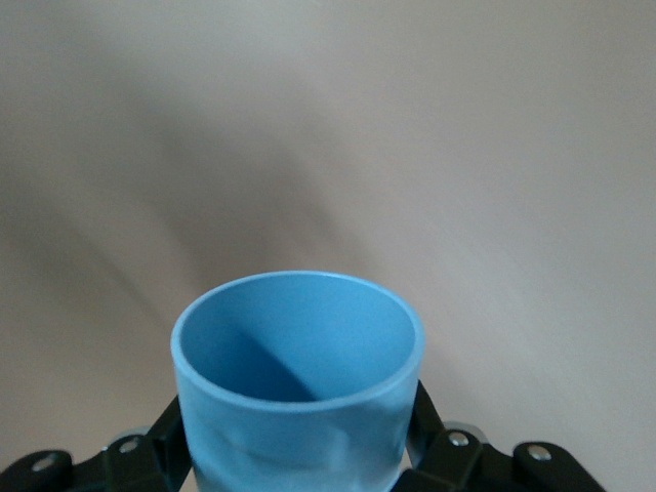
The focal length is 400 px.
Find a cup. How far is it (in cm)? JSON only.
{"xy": [297, 363], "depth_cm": 16.4}
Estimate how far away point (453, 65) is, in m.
0.25
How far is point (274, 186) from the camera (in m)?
0.28
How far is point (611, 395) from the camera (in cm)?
27.4
